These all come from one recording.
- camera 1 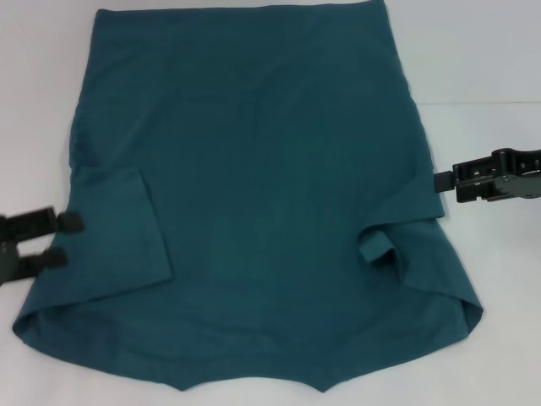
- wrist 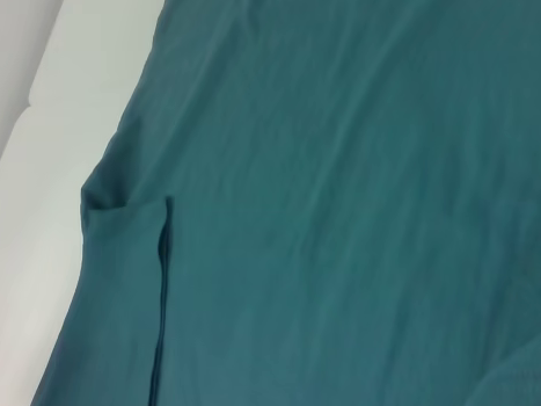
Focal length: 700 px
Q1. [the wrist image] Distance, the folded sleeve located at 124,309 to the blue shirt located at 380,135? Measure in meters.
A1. 0.249m

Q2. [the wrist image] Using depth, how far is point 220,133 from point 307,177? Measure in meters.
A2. 0.116m

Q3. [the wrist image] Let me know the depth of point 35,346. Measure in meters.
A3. 0.633m

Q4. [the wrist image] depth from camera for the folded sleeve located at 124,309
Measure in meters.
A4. 0.546m

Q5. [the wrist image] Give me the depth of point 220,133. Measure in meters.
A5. 0.547m

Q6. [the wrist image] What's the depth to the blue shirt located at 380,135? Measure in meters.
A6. 0.423m

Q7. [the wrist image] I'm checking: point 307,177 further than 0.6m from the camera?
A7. No

